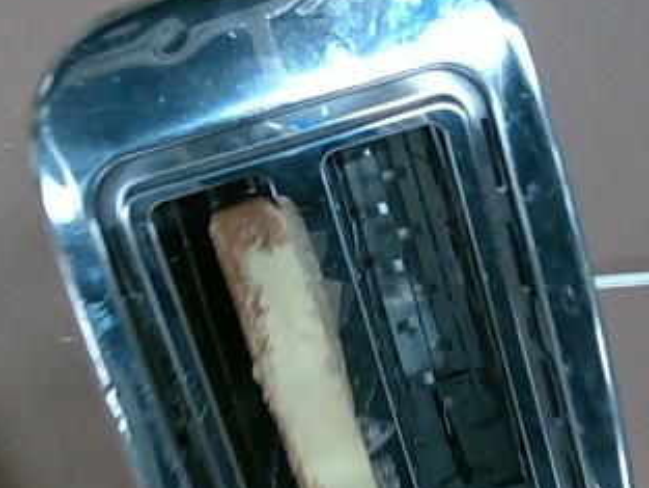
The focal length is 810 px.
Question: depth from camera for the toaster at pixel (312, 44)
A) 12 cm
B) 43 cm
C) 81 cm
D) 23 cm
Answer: D

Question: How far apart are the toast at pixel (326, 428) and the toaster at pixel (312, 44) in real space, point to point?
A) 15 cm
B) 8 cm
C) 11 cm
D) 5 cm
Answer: C

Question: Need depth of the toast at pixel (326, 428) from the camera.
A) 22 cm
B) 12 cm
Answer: A

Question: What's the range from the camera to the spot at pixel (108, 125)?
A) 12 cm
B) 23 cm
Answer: B

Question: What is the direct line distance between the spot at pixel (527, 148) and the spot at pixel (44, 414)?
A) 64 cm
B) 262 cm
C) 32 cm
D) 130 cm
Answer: C

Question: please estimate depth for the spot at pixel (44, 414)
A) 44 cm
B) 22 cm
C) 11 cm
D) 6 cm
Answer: A

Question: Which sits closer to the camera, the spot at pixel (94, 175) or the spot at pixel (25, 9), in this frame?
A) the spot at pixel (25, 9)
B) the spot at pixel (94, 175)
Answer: B

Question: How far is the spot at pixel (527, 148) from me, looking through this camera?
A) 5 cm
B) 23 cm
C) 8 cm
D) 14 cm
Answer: B

